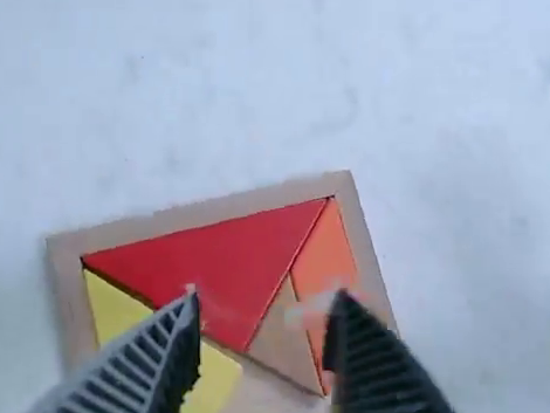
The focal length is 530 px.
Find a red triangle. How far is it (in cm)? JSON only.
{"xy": [236, 259], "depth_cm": 18.9}
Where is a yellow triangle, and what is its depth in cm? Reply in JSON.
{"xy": [117, 311], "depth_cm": 18.0}
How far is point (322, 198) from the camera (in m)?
0.198
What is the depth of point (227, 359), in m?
0.182
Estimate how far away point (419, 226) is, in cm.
20.4
